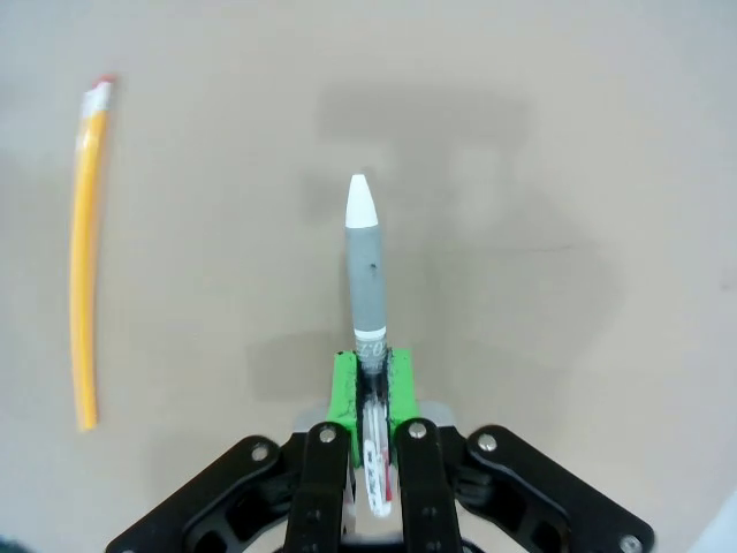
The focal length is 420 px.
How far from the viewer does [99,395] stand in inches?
7.40

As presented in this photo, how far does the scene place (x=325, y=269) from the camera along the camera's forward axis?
0.164 m

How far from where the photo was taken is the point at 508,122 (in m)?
0.144

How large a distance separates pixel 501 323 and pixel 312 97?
11.7 cm

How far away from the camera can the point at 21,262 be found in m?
0.169

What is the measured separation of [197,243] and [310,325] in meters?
0.058

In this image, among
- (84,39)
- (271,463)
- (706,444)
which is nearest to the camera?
(271,463)

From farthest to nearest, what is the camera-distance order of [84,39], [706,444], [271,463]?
1. [706,444]
2. [84,39]
3. [271,463]

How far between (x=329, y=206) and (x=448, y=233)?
0.046 m

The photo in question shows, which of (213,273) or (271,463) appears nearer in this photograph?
(271,463)

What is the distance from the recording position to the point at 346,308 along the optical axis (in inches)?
6.61

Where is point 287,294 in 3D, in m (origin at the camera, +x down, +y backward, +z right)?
(0.003, -0.167, -0.033)

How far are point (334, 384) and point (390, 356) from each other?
0.023m

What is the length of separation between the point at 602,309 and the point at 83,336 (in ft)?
0.807

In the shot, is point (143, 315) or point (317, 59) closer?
point (317, 59)

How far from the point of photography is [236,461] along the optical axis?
0.091 metres

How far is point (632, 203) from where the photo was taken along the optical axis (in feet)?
0.493

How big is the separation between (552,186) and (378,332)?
89 mm

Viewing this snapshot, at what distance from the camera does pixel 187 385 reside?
0.182 metres

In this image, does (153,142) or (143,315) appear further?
(143,315)

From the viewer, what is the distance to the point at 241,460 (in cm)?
9.2

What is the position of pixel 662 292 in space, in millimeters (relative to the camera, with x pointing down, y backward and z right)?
(3, -160, 136)

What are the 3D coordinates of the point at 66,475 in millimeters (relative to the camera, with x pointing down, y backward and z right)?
(129, -209, -206)
